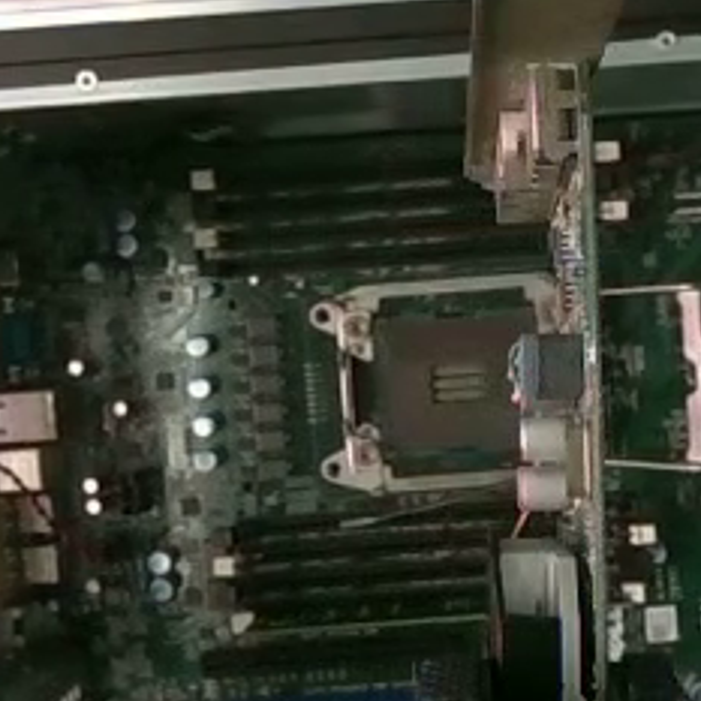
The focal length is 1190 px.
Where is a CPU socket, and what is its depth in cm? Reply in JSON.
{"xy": [431, 419], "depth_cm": 43.1}
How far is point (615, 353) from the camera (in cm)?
43.4
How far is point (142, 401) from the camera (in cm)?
43.0
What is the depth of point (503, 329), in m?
0.430
